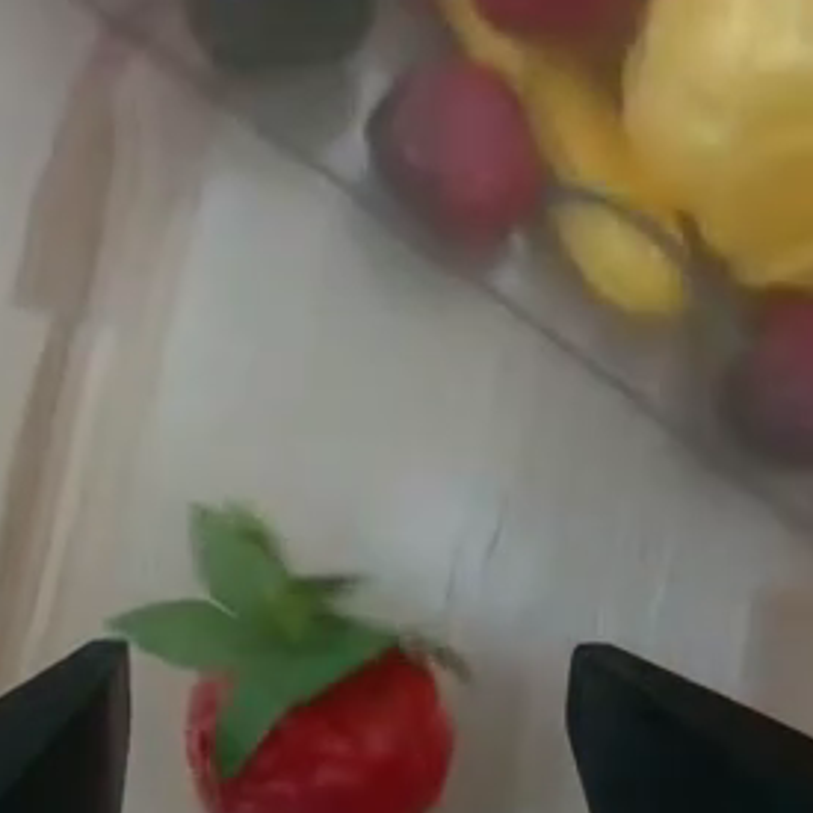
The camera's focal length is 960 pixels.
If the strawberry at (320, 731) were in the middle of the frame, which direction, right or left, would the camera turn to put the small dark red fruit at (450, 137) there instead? right
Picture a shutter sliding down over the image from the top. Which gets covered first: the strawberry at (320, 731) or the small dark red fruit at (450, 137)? the small dark red fruit
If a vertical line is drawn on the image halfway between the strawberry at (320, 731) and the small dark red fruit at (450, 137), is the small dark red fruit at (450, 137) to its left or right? right
